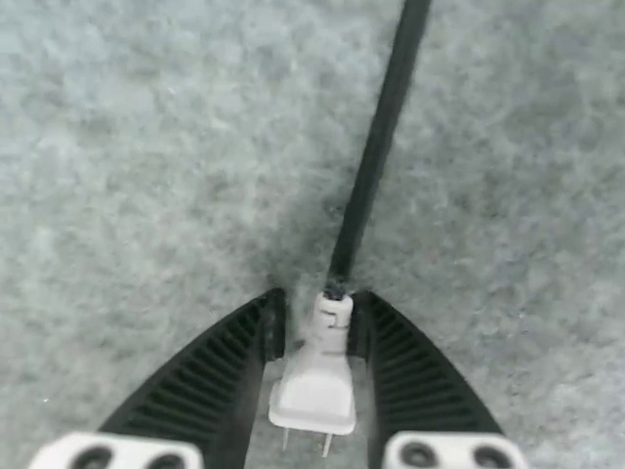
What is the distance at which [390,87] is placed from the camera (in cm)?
10.2

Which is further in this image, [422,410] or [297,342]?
[297,342]

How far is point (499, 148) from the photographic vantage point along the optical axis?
11.0 centimetres

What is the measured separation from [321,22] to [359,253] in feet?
0.186

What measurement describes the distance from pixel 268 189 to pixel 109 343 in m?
0.064

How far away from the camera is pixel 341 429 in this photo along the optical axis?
0.370 ft

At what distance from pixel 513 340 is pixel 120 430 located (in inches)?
4.22

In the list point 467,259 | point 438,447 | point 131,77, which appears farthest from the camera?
point 467,259

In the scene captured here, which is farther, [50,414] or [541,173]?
[50,414]

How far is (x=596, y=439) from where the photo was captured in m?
0.148

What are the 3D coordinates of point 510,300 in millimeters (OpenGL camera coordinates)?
(57, -20, -126)

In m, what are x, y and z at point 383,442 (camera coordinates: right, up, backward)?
(0.013, -0.038, -0.079)

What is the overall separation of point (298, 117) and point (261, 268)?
0.041 meters

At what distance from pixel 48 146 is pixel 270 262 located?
60 millimetres

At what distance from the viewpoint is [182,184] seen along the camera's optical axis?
0.110 metres

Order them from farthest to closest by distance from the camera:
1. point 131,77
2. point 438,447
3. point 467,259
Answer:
point 467,259
point 131,77
point 438,447

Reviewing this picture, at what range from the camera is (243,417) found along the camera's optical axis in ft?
0.306

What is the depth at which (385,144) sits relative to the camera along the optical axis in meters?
0.107

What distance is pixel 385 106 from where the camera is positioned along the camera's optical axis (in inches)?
4.07

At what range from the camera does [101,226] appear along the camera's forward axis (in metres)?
0.113

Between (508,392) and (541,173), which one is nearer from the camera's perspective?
(541,173)

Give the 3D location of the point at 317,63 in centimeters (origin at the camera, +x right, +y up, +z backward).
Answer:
(0.2, 3.7, -10.1)

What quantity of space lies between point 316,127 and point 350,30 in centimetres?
2.2
